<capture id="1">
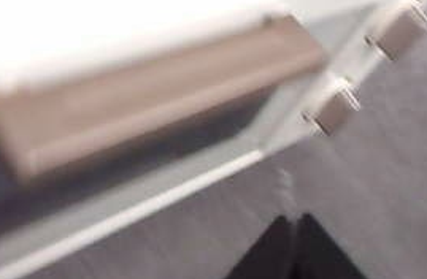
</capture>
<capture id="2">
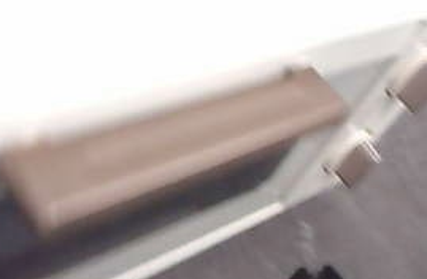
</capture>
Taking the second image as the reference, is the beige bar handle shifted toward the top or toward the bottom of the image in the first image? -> toward the top
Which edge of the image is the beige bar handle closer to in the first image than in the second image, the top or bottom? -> top
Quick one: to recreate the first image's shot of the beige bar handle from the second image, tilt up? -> no
